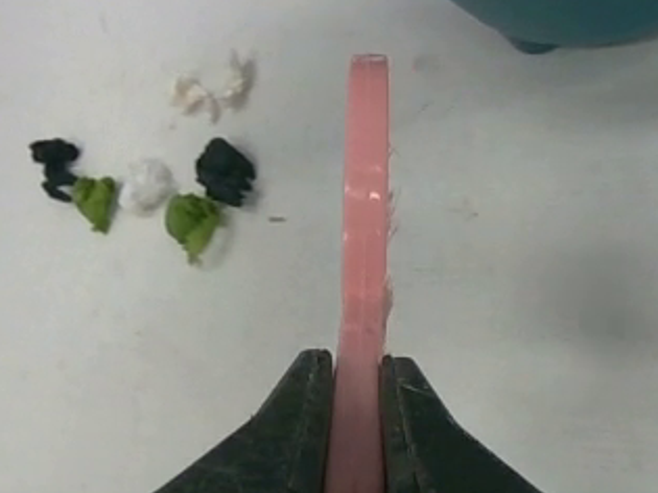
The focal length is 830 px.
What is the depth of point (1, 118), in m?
0.676
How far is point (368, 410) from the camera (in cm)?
12.6
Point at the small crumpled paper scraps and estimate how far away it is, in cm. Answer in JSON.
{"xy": [145, 182], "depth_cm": 56.5}
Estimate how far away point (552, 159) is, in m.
0.426
